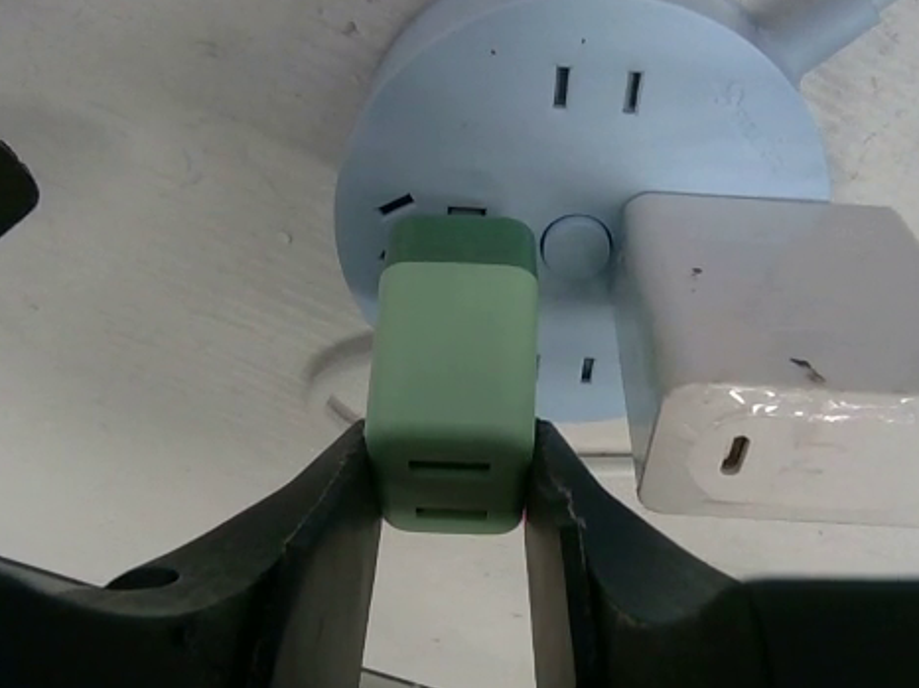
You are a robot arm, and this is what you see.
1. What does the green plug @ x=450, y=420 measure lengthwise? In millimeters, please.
My estimate is 54 millimeters.
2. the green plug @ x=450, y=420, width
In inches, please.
1.0 inches wide.
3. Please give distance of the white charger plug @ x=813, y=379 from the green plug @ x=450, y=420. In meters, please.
0.053 meters
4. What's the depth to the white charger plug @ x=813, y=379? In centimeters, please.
Around 10.8 centimeters.
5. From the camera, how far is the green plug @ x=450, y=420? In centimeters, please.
Around 11.8 centimeters.
